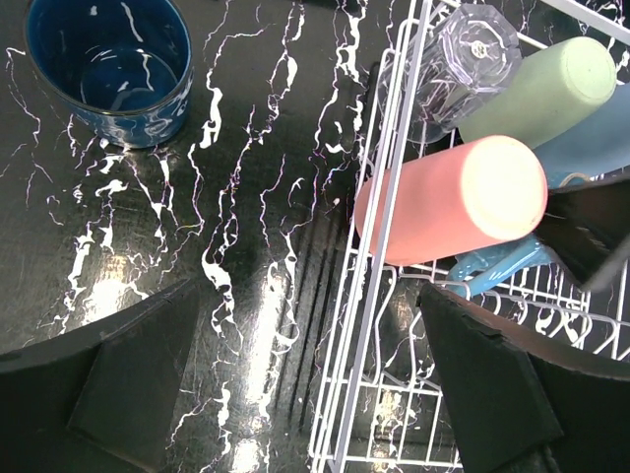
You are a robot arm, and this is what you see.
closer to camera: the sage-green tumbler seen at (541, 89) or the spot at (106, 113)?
the spot at (106, 113)
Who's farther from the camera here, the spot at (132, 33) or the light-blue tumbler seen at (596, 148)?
the light-blue tumbler seen at (596, 148)
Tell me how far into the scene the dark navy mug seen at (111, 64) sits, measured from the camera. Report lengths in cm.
28.7 centimeters
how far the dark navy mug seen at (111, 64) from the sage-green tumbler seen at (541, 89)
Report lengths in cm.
32.4 centimeters
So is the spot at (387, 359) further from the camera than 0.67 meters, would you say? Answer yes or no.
no
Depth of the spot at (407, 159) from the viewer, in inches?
14.6 inches
